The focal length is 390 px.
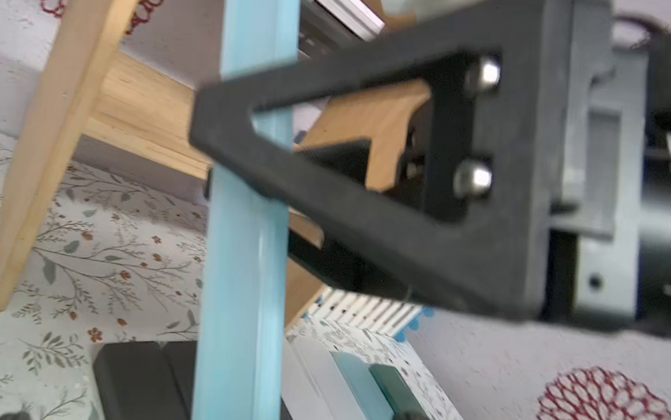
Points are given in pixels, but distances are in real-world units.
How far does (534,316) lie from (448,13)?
0.064 meters

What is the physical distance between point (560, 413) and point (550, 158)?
84.7 cm

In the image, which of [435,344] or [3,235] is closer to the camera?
[3,235]

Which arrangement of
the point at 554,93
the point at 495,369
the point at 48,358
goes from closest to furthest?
the point at 554,93 → the point at 48,358 → the point at 495,369

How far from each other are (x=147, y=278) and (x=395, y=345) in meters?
0.536

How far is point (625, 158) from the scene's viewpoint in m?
0.100

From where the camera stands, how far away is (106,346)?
344 millimetres

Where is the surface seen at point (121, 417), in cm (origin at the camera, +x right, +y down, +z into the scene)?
(-18.8, 17.5, 31.1)

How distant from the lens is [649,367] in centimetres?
76.5

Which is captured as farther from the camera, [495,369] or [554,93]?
[495,369]

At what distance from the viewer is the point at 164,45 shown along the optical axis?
58.3cm

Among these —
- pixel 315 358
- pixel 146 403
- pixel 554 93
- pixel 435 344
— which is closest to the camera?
pixel 554 93

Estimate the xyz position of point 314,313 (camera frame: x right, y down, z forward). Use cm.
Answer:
(-4.4, 16.7, 69.0)

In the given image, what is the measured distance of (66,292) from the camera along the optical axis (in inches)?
14.09

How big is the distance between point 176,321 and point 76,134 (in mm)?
264

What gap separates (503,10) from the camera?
0.100 meters

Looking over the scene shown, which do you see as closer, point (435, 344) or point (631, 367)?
point (631, 367)

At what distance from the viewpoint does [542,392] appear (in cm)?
82.6

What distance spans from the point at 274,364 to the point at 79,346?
32.4cm

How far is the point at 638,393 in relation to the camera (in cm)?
76.3

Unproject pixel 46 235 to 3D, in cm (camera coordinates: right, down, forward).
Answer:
(-33.6, 2.8, 38.9)

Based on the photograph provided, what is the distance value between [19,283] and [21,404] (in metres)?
0.121

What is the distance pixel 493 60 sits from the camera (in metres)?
0.103
